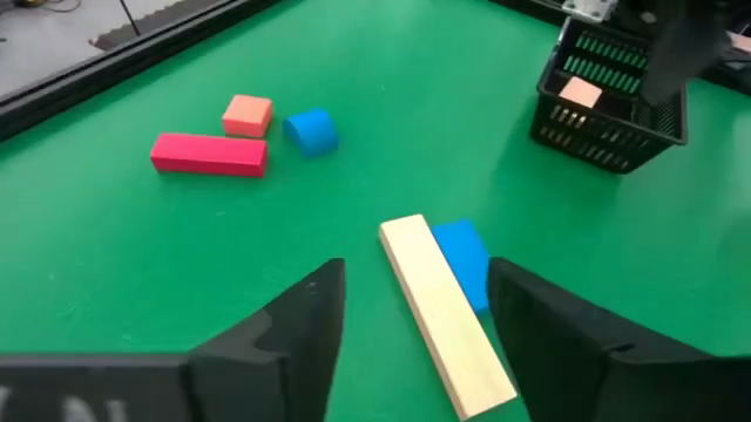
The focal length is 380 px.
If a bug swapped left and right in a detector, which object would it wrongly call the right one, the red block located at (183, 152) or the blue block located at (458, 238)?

the red block

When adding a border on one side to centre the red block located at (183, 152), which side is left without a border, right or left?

right

